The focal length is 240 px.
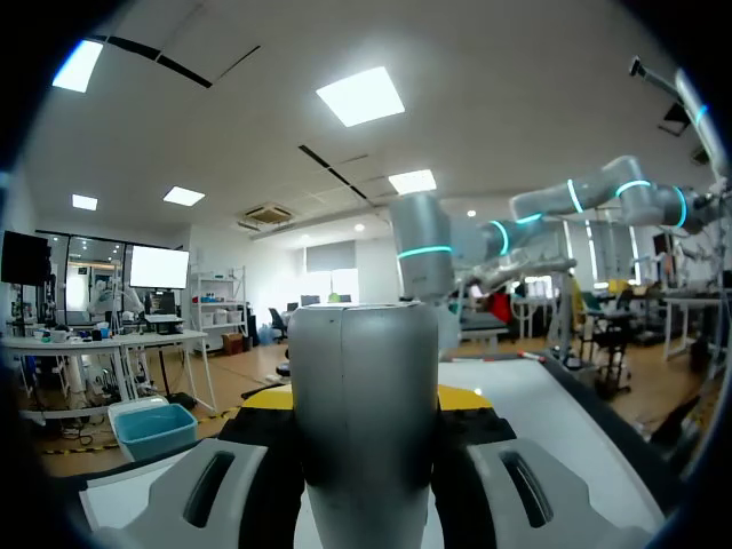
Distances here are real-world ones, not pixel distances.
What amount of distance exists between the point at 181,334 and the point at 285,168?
2256 millimetres

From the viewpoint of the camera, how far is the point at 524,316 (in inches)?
163.23

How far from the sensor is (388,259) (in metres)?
5.223

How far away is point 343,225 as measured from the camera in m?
4.969

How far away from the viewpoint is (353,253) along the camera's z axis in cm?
545.0

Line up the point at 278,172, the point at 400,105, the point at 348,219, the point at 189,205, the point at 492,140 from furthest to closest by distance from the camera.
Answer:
the point at 348,219, the point at 189,205, the point at 278,172, the point at 492,140, the point at 400,105

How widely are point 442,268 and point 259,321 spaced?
5434mm

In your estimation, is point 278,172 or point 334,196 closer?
point 278,172

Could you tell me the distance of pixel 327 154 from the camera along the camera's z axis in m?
2.513

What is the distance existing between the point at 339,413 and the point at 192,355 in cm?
480.8

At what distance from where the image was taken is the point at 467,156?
8.379ft

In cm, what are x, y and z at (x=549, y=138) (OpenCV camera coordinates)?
(204.7, -166.2, 184.6)

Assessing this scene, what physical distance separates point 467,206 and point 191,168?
4332 mm

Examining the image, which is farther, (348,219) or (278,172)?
(348,219)

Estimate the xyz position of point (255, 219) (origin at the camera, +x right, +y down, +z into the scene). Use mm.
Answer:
(-2205, -1220, 4125)

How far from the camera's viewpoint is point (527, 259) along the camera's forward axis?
4.520 ft

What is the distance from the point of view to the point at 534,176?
2.772 metres

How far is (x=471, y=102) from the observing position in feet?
5.261

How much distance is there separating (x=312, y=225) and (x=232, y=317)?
249.3cm

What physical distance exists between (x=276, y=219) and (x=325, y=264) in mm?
1719

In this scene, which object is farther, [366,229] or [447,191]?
[366,229]

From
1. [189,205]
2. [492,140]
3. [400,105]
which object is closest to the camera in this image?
[400,105]

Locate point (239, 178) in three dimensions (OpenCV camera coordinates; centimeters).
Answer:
(-177.0, -139.8, 268.7)
